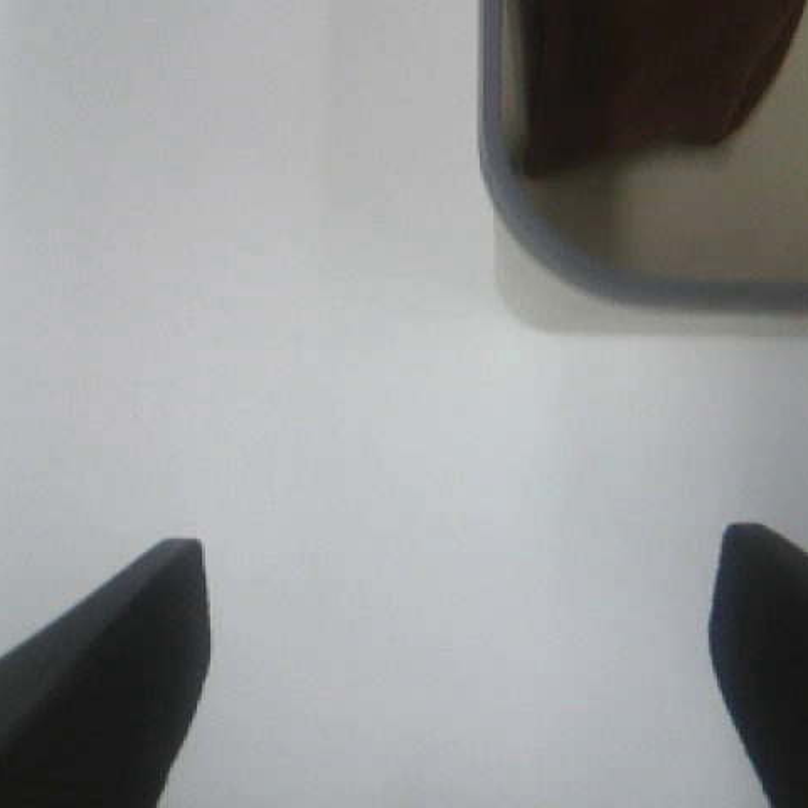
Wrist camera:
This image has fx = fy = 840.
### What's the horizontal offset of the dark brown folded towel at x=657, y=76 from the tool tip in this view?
Right 109 millimetres

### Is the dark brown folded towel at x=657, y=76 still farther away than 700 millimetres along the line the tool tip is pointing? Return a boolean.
False

